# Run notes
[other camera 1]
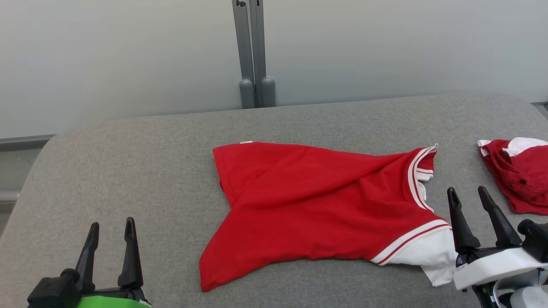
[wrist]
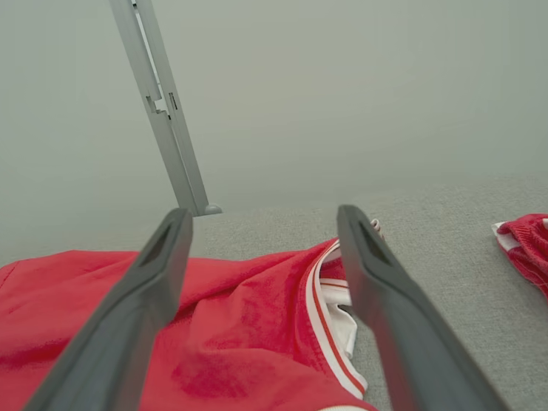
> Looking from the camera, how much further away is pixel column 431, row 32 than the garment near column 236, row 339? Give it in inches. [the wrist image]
approximately 15.7 inches
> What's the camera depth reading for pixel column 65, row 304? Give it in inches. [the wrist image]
approximately 12.5 inches
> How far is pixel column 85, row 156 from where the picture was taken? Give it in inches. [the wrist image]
approximately 31.0 inches
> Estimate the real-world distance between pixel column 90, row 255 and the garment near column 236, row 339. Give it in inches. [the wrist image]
approximately 9.2 inches
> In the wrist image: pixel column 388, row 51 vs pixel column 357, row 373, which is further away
pixel column 388, row 51
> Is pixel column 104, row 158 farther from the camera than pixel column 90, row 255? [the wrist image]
yes
